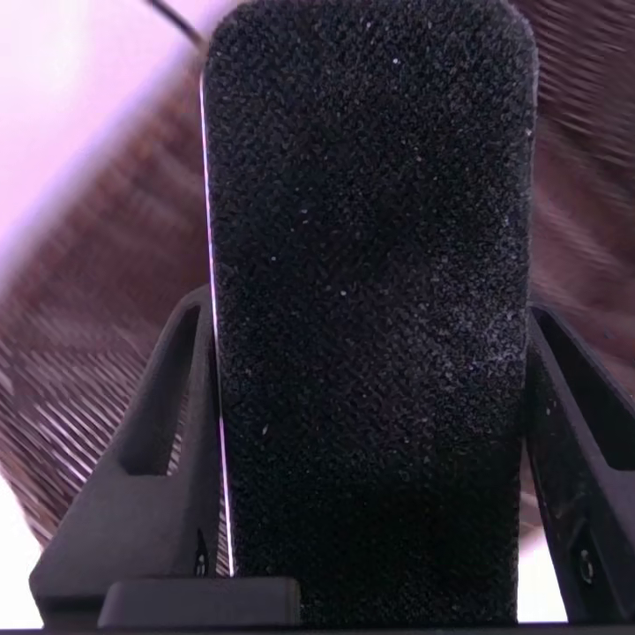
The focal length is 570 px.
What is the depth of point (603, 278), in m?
0.23
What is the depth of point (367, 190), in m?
0.09
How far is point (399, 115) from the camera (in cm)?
8.9
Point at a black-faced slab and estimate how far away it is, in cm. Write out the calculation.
Pixel: (372, 265)
Edges: (213, 313), (527, 313)
Size in the image = 527 - 213 = 314 px
Real size ≈ 5.5 cm
Distance = focal length · real size / size in the image = 570 · 5.5 / 314 = 10.0 cm
